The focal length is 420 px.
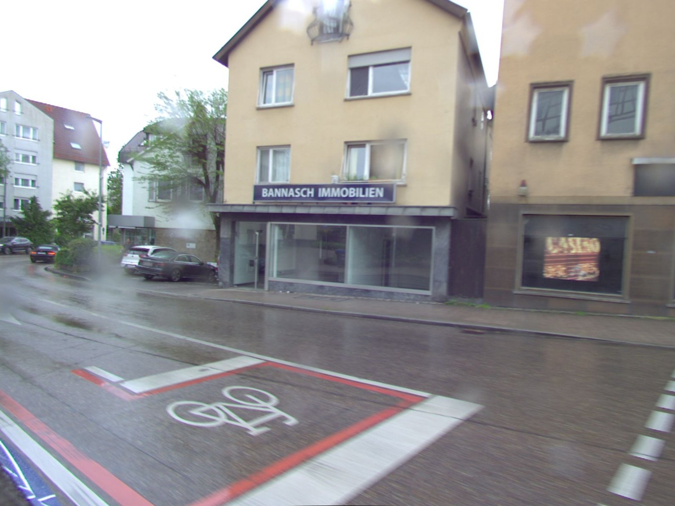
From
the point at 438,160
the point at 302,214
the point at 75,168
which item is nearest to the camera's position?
the point at 438,160

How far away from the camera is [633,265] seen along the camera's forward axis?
1054 centimetres

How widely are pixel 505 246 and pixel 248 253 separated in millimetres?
9689

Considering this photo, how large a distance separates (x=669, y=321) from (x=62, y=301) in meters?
16.6

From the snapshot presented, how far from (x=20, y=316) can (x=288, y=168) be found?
29.1ft

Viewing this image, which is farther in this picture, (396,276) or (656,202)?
(396,276)

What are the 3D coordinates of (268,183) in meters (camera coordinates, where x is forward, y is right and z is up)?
(15.35, -2.51, 2.46)

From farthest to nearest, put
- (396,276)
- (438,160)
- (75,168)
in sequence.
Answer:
(75,168)
(396,276)
(438,160)

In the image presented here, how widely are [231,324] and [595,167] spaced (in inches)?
500

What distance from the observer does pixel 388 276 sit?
17737mm

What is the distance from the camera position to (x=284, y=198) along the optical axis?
569 inches

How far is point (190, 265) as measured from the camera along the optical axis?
70.4ft

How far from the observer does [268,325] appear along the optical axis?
49.3 feet

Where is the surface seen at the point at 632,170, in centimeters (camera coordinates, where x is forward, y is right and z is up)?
(1043, 742, 203)

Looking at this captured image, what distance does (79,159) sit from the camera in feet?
183

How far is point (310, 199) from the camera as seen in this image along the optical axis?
14017mm

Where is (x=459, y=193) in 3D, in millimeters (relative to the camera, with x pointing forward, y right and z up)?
(13898, 4051, 1934)

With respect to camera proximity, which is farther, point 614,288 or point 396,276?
point 396,276

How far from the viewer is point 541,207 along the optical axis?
37.5 ft

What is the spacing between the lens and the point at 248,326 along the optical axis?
661 inches

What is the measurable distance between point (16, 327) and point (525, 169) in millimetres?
12620

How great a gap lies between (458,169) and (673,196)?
5678mm

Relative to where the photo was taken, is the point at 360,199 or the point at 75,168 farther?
the point at 75,168
